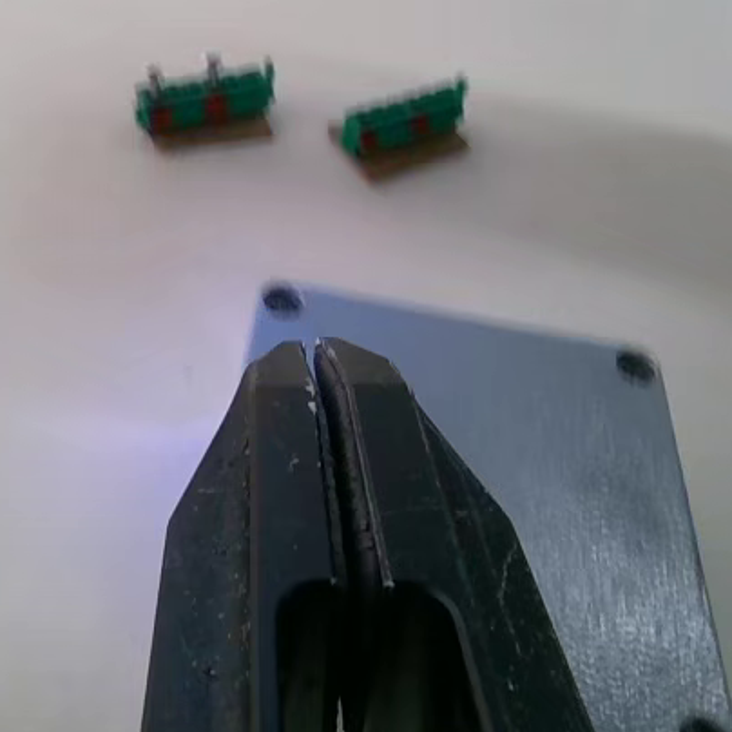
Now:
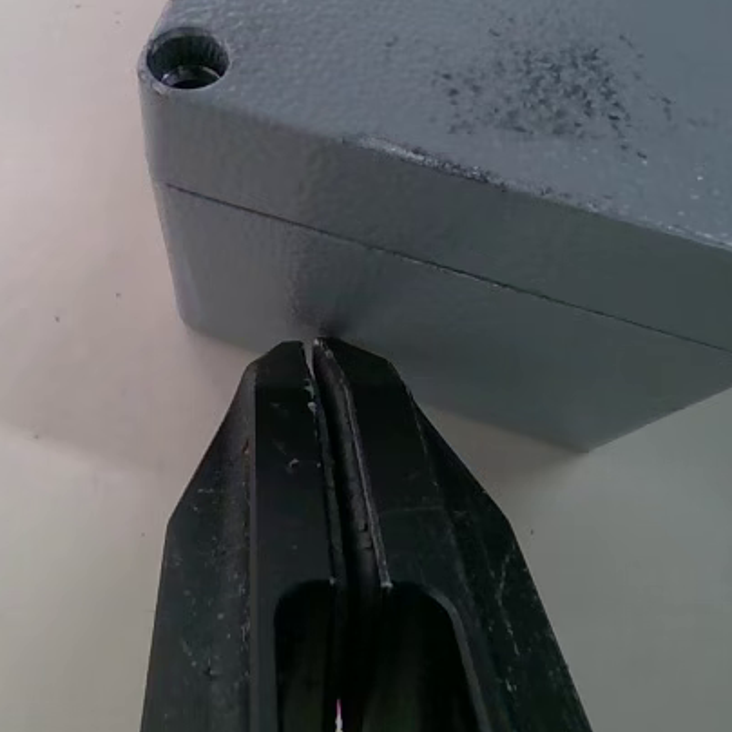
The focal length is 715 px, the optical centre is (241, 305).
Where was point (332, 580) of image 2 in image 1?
on the gripper
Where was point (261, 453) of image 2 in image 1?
on the gripper
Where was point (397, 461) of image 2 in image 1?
on the gripper
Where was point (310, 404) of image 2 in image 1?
on the gripper
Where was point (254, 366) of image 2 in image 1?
on the gripper
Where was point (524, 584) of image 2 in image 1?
on the gripper
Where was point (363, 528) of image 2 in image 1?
on the gripper
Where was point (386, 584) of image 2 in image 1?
on the gripper
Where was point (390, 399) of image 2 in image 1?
on the gripper
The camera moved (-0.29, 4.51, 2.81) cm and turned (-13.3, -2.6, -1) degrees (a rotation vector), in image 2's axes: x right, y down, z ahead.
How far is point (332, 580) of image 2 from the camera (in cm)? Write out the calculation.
Same point in image 1: it moves with the camera, so can't triangulate
Estimated depth ≈ 5.7 cm
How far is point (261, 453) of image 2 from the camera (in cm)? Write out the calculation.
Same point in image 1: it moves with the camera, so can't triangulate
Estimated depth ≈ 6.7 cm
